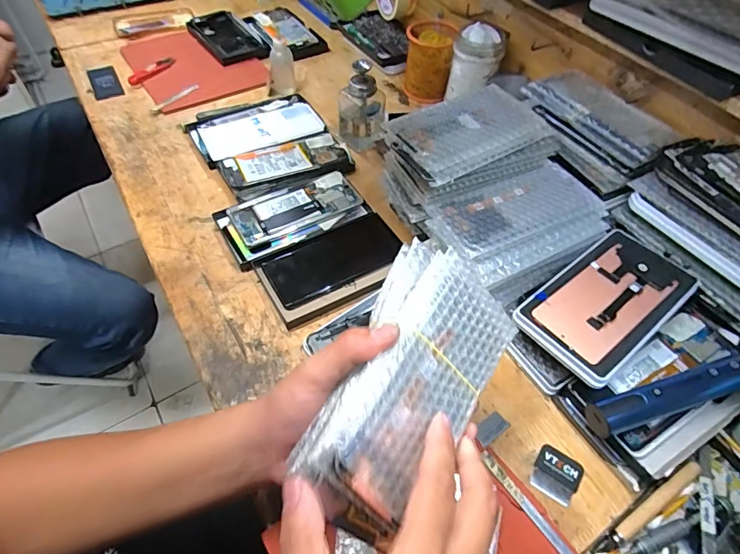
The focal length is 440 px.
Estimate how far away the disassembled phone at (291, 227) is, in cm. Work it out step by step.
Edge pixels: (228, 244), (352, 185)
Physical size across the line of sight ≈ 17.6 cm
Size in pixels = √((352 − 228)² + (244 − 185)²) = 137 px
Depth = focal length × physical size / size in pixels = 440 × 17.6 / 137 = 56.5 cm
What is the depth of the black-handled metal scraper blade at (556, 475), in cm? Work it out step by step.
Edge pixels: (534, 462), (577, 489)
Physical size across the line of sight ≈ 4.7 cm
Size in pixels = √((577 − 534)² + (489 − 462)²) = 51 px
Depth = focal length × physical size / size in pixels = 440 × 4.7 / 51 = 40.5 cm
